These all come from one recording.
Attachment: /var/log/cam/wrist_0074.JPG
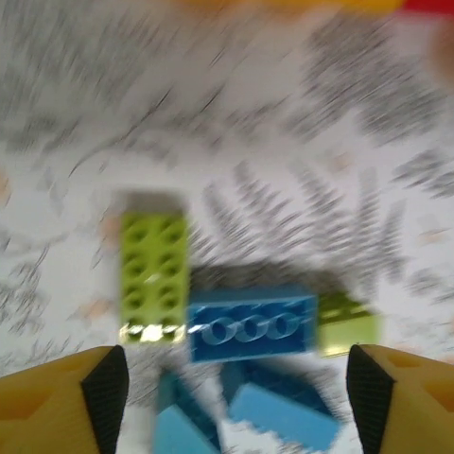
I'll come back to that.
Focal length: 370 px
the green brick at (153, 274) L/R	left
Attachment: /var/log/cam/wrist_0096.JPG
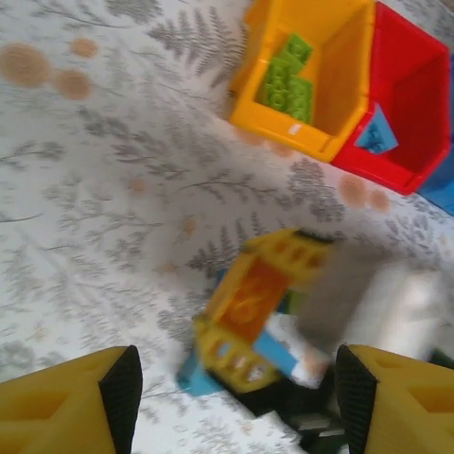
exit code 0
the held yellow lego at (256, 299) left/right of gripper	right
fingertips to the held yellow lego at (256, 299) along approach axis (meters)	0.107
